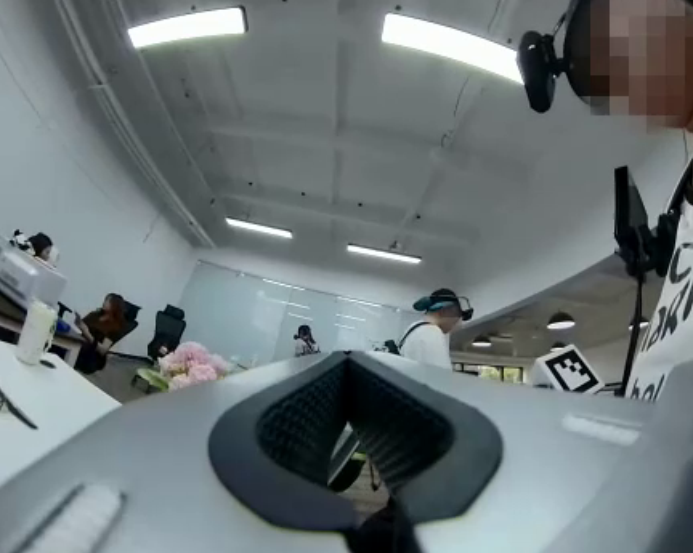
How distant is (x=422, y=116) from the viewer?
2.337m

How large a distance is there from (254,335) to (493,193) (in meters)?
4.643

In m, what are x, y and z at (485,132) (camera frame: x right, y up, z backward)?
(1.686, 1.681, -2.315)

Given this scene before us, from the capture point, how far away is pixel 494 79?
1706 millimetres

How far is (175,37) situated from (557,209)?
4.087 meters

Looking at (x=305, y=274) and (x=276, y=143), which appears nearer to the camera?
(x=276, y=143)

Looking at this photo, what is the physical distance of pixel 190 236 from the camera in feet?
14.630

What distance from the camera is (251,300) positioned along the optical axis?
14.748 feet

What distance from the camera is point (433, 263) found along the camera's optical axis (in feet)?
16.883

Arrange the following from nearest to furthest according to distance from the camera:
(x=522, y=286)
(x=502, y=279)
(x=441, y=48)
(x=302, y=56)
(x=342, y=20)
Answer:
1. (x=441, y=48)
2. (x=342, y=20)
3. (x=302, y=56)
4. (x=522, y=286)
5. (x=502, y=279)

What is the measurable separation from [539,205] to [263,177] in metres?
4.223

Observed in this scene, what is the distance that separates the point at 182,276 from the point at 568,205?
6356mm

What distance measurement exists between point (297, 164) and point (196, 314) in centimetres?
338.8

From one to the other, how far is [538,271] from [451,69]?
253.3 cm

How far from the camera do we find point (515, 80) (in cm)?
102.7

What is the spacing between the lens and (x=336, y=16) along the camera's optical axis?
4.668 feet

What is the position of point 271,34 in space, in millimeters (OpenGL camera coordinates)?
(-776, 2392, -1627)

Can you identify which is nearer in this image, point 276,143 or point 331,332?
point 276,143

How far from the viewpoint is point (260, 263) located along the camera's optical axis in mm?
4844

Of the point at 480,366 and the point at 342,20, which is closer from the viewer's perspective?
the point at 342,20

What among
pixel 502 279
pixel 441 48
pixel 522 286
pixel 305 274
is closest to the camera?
pixel 441 48

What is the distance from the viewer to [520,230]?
287.3 cm

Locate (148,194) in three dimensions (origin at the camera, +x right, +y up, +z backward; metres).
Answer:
(-3.204, 1.196, -3.086)
